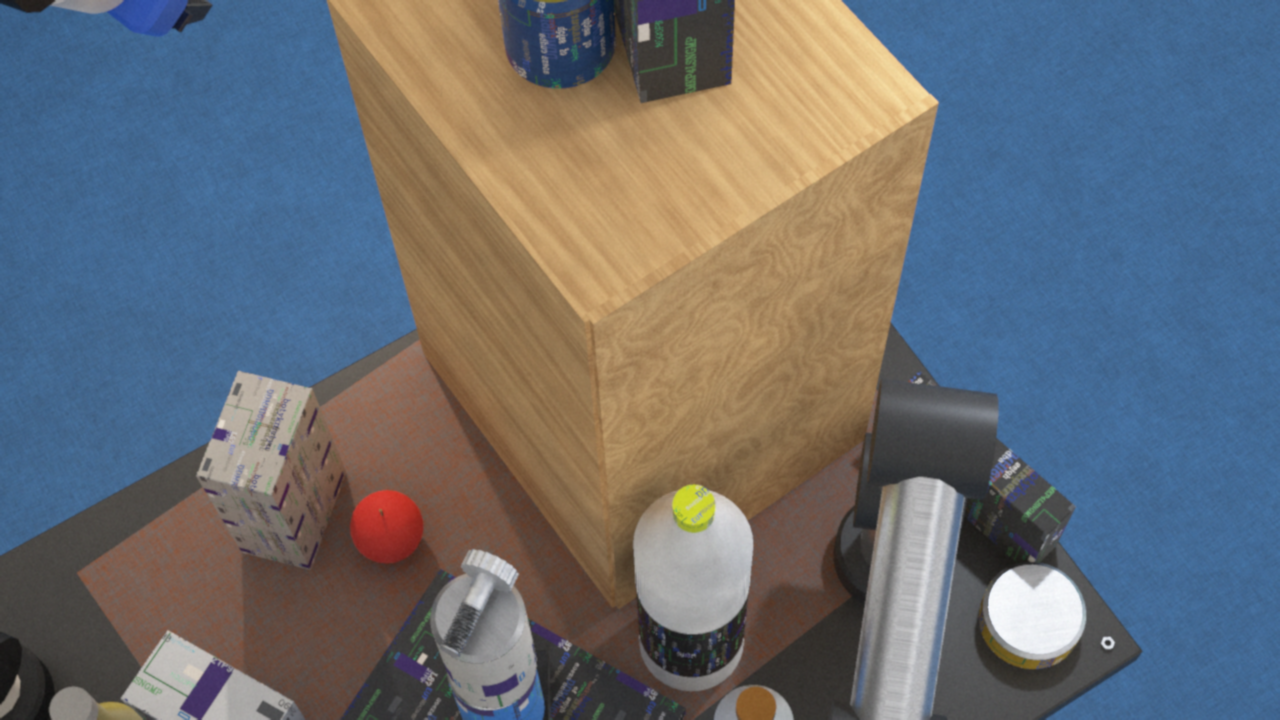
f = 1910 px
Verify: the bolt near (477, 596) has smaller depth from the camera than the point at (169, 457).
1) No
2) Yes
2
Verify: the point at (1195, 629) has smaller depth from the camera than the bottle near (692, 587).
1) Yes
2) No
2
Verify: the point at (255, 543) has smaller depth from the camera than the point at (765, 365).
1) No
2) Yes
1
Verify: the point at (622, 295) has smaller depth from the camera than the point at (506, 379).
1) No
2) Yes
2
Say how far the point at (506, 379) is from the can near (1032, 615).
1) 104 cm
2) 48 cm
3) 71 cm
2
